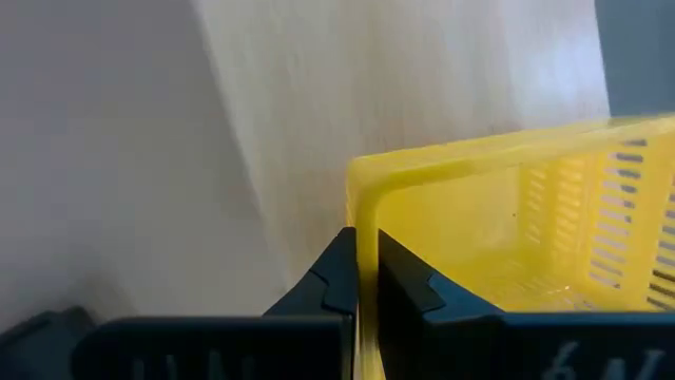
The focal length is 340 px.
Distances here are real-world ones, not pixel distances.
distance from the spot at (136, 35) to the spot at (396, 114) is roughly 8.7 in
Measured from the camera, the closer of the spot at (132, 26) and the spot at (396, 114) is the spot at (132, 26).
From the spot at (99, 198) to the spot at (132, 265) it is 2.3 in.
